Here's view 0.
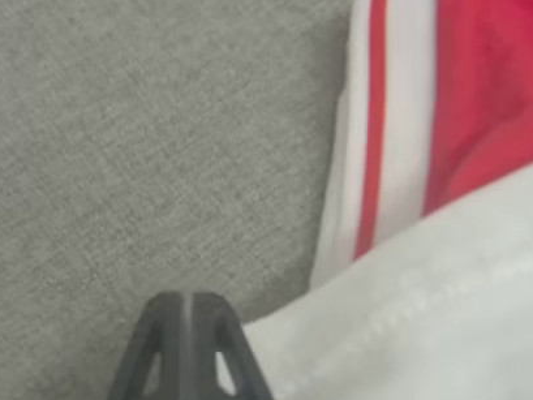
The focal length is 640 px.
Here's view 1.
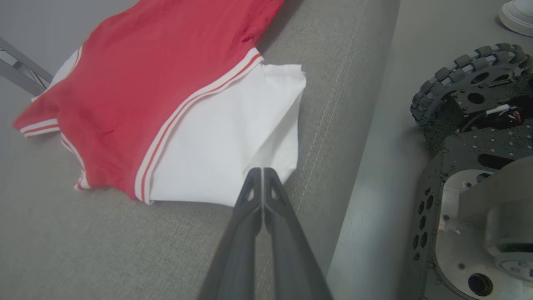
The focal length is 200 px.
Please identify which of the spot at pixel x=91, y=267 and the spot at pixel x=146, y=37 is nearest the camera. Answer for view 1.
the spot at pixel x=91, y=267
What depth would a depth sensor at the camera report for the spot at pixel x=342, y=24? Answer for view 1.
roughly 237 millimeters
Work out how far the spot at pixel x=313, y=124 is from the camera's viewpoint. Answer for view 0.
roughly 154 millimeters
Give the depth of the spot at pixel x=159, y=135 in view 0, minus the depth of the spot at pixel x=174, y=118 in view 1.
-47 millimeters
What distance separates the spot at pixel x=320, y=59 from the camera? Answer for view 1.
roughly 215 millimeters
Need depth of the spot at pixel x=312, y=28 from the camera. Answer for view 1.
roughly 230 millimeters
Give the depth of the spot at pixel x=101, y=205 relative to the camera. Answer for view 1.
roughly 170 millimeters
